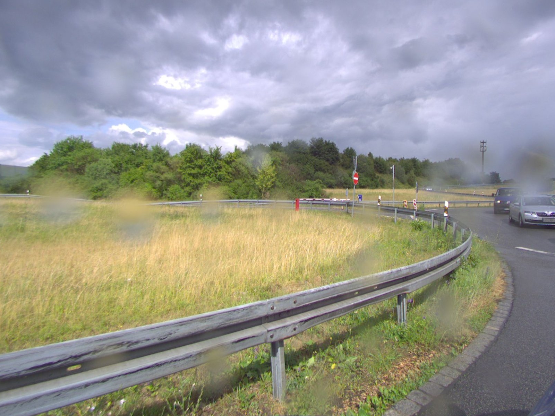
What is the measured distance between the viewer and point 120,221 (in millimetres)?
22587

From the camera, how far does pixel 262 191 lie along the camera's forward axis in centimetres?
5221

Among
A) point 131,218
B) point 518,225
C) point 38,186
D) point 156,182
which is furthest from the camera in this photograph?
point 38,186

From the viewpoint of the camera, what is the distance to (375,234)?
12.6 m

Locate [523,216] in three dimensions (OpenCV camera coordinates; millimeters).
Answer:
(11200, 377, 15089)

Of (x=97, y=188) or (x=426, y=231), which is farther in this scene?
(x=97, y=188)

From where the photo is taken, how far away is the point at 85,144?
68197 millimetres

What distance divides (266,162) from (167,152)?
62.6ft

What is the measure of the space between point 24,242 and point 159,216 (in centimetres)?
1178

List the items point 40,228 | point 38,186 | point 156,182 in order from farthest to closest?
point 38,186, point 156,182, point 40,228

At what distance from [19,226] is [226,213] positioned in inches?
490

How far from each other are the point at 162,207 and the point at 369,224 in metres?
20.0

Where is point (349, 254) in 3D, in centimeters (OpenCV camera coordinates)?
(194, 120, 916)

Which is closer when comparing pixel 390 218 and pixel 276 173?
pixel 390 218

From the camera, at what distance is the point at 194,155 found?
5426cm

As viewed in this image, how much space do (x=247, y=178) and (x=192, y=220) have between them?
2935cm

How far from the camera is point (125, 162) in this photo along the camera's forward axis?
58.9 meters

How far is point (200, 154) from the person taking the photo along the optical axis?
181ft

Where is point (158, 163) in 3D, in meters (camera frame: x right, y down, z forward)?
(-18.09, -6.51, 53.64)

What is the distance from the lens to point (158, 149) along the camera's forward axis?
55996 mm

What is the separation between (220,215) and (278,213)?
4509mm

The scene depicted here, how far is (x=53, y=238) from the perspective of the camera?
53.0ft

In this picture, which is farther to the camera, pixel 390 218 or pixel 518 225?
pixel 390 218
